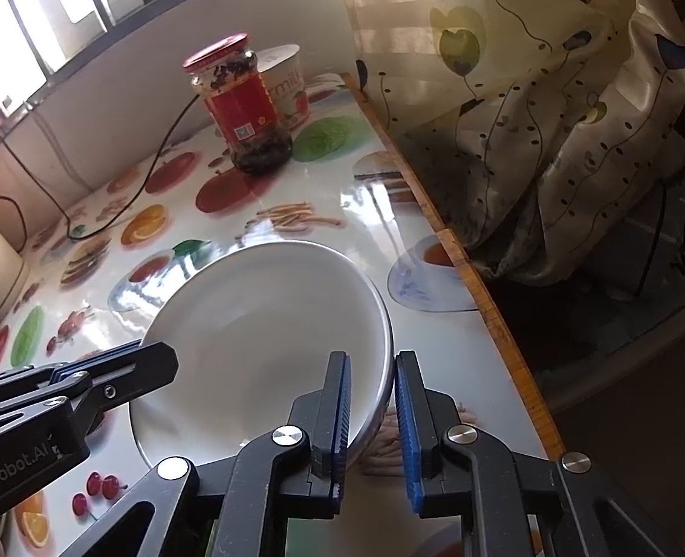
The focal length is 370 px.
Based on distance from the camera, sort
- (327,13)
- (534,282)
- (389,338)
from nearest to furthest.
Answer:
(389,338), (534,282), (327,13)

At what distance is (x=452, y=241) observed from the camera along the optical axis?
22.6 centimetres

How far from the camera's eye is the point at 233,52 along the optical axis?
268 millimetres

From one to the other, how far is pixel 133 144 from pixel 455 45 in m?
0.51

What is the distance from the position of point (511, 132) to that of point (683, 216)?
330 millimetres

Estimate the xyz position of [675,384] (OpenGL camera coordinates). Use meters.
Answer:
(0.602, -0.204, -0.453)

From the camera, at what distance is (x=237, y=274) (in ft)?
0.55

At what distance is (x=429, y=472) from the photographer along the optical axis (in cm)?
7.2

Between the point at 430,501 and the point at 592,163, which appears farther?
the point at 592,163

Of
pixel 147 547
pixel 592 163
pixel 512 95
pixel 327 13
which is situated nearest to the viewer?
pixel 147 547

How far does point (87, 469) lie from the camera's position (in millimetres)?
199

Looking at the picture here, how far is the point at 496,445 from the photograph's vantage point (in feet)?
0.24

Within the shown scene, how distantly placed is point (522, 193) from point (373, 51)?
246mm

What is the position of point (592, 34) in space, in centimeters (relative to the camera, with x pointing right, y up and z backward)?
(26.2, 26.0, -26.4)

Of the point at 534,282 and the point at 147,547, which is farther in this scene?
the point at 534,282

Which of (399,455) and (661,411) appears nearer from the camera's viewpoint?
(399,455)

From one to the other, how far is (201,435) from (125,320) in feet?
0.63

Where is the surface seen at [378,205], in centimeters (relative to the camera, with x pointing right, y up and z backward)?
(2.6, 5.4, -26.8)

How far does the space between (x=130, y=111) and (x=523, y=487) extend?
643 millimetres

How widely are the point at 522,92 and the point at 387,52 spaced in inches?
6.43

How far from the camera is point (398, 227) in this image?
247 millimetres

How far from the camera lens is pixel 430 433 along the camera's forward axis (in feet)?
0.26

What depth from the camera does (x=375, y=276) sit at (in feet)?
0.74
